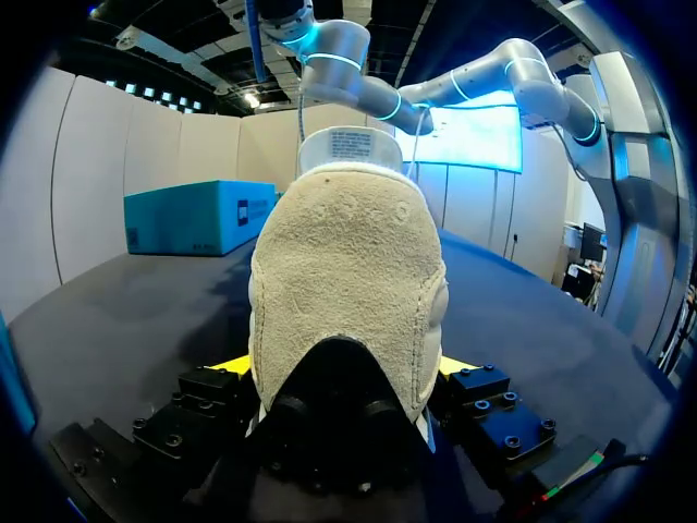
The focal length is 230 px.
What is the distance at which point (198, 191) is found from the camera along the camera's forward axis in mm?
336

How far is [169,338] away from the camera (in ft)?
0.496

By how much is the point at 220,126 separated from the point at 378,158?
2.853 metres

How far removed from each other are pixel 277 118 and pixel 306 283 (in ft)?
9.089

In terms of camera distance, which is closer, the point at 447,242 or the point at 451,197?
the point at 447,242

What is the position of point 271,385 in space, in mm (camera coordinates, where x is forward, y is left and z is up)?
(65, 24, -38)

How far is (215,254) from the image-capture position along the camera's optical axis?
1.246 feet

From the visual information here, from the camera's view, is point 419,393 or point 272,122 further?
point 272,122

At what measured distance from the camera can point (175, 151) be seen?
1690mm

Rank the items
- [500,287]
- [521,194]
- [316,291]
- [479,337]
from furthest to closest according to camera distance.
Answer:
1. [521,194]
2. [500,287]
3. [479,337]
4. [316,291]

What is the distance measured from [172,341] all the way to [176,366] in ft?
0.117

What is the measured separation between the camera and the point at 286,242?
0.205ft

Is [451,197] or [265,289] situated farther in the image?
[451,197]

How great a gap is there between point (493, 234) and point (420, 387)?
99.24 inches

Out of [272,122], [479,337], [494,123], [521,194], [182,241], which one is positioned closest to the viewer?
[479,337]

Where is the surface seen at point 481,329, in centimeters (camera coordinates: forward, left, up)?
(19.6, -13.6, -6.3)

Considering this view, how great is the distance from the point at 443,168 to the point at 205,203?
7.010 feet

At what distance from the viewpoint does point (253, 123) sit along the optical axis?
220.2 centimetres

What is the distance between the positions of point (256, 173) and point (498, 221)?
271.2 cm

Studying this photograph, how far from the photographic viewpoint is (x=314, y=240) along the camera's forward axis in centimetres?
6.0

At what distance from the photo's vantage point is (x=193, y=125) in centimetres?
174.6

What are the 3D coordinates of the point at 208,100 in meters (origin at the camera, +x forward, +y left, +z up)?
(3.358, 2.999, 3.619)

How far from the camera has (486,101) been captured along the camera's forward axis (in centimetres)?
112.5
